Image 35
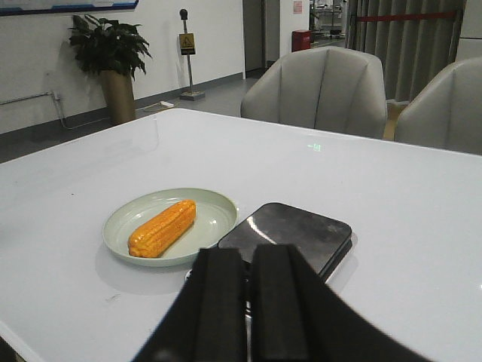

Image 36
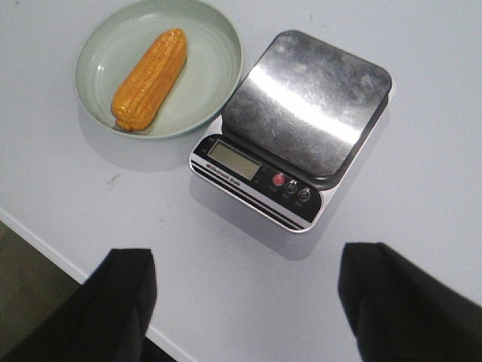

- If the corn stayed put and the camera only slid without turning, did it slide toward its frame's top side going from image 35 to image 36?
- No
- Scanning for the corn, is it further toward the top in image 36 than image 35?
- Yes
